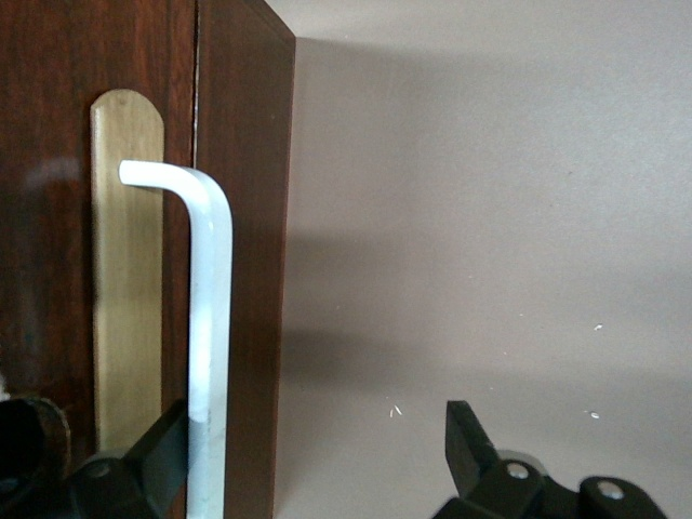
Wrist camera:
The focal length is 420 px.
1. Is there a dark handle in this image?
No.
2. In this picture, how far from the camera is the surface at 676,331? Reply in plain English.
The range from the camera to the surface at 676,331 is 0.233 m.
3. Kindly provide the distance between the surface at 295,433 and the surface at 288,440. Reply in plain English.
Measured in 3D, the distance from the surface at 295,433 to the surface at 288,440 is 0.009 m.
